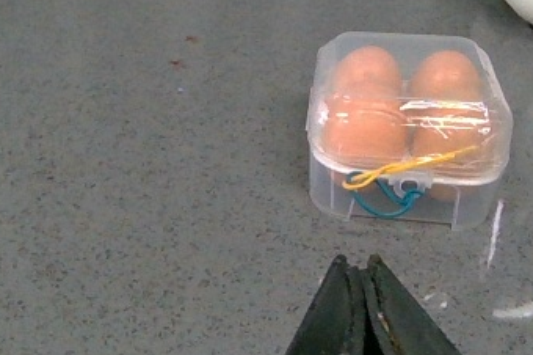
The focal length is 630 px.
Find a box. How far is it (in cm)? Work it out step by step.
Location: (409, 109)
Endpoints: (308, 121), (510, 135)
Size in the image = √((510 − 308)² + (135 − 121)²) = 202 px
Real size ≈ 9.9 cm
Distance = focal length × real size / size in the image = 630 × 9.9 / 202 = 30.9 cm
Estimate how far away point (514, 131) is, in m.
0.407
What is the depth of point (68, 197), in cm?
32.7
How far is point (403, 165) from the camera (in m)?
0.298
